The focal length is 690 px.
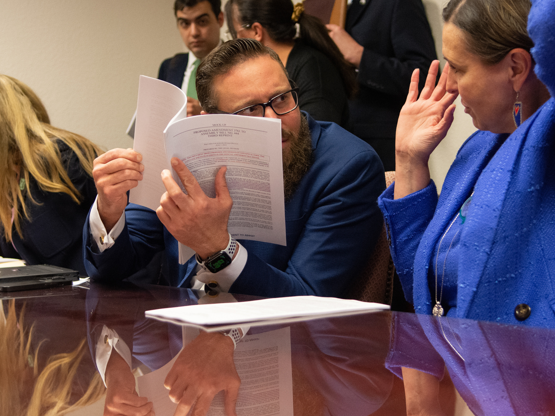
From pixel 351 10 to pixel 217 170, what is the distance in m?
2.00

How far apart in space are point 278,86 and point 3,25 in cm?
321

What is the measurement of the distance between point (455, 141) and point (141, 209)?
174cm

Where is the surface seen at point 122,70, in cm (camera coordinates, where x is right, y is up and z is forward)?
(-104, 92, 459)

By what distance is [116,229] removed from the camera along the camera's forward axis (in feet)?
4.98

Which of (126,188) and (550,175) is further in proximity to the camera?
(126,188)

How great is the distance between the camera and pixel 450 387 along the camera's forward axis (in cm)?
56

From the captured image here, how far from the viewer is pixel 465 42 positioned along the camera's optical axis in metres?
1.20

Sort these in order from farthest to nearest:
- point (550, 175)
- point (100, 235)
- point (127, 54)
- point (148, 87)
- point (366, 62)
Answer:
point (127, 54)
point (366, 62)
point (100, 235)
point (148, 87)
point (550, 175)

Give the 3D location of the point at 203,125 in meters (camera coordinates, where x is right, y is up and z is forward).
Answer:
(-0.13, 0.14, 1.19)

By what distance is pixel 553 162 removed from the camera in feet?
3.47

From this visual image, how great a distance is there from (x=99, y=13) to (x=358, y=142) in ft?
11.2

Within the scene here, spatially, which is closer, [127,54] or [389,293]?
[389,293]

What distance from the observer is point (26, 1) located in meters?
4.23

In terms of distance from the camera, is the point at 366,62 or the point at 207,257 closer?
the point at 207,257

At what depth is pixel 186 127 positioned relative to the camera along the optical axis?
3.92 feet

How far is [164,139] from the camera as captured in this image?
1306 millimetres

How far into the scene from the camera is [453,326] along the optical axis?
833 mm

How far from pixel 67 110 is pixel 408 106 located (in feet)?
11.3

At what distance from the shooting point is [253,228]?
4.44 ft

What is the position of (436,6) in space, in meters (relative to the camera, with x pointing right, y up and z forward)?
(0.70, 0.89, 3.07)

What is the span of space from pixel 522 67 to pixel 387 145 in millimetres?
1702

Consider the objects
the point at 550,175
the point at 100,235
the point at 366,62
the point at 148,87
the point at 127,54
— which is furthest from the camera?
the point at 127,54
